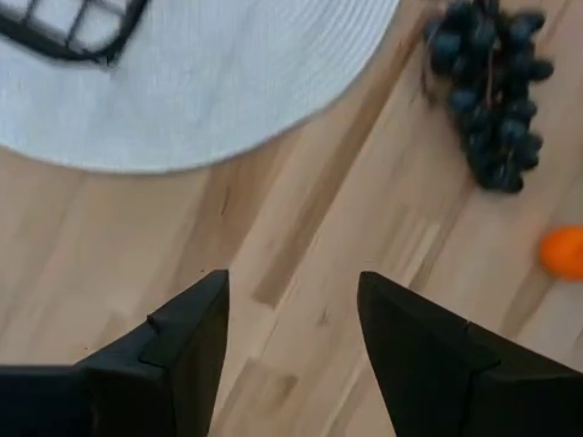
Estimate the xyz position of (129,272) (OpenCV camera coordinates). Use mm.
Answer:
(-109, 36, 256)

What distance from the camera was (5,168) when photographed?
228 mm

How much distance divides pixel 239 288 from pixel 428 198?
158 mm

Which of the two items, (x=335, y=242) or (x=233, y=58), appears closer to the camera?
(x=233, y=58)

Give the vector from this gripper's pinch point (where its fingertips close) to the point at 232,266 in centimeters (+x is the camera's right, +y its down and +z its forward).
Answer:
(-4.4, 1.4, 16.5)

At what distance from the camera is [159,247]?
0.259 meters

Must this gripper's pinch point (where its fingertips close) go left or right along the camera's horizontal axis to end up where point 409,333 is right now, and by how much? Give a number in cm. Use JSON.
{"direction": "right", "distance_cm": 2.1}

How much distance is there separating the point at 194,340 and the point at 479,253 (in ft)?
1.013

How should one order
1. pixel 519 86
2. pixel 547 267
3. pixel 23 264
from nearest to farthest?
pixel 23 264, pixel 519 86, pixel 547 267

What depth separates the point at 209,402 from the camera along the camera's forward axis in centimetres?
8.3

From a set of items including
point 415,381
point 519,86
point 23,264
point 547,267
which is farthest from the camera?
point 547,267

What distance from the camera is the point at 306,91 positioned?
271 millimetres

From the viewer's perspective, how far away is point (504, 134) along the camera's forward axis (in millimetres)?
273

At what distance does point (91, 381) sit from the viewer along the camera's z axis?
3.5cm

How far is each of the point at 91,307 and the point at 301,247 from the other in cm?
15.0

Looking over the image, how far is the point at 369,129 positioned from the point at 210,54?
0.400 feet

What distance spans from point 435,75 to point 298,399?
10.39 inches

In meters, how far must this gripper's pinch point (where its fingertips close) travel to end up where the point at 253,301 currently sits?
0.179

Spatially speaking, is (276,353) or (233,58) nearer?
(233,58)

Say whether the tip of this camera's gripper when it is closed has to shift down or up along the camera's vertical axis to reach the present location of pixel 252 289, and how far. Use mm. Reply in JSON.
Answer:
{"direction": "down", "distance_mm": 31}

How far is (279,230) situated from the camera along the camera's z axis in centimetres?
28.0

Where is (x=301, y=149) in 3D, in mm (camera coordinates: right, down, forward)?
(7, -48, 277)

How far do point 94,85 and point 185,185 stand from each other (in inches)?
3.25

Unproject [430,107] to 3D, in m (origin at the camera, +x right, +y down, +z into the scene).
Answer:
(0.102, -0.082, 0.299)

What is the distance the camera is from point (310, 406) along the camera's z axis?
30.6 cm

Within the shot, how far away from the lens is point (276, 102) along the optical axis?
26.7cm

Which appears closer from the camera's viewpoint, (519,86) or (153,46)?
(153,46)
